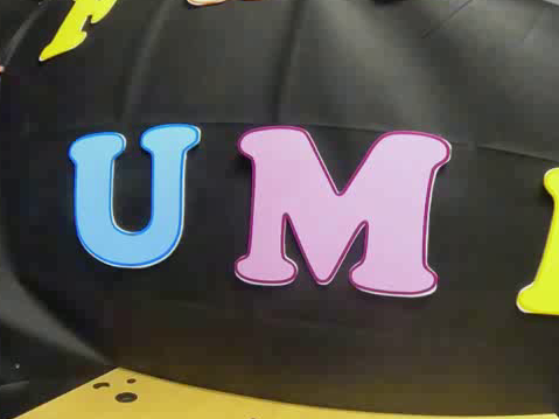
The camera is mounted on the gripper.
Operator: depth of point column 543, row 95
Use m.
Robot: About 0.537 metres.
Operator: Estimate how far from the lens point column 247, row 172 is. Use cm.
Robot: Maybe 66.9 centimetres.
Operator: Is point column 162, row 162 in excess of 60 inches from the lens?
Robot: no
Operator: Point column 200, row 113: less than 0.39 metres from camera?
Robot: no
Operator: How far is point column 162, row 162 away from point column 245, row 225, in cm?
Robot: About 21.9 centimetres.
